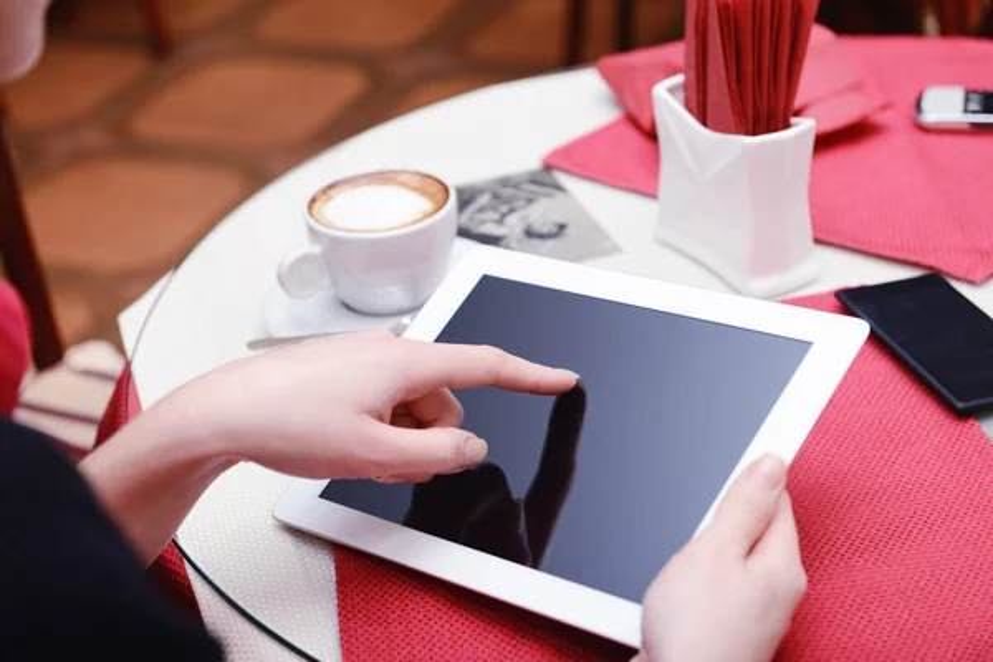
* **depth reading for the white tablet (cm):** 82.9
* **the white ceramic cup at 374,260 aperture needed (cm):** 8.0
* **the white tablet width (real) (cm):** 20.9
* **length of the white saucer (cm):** 13.4
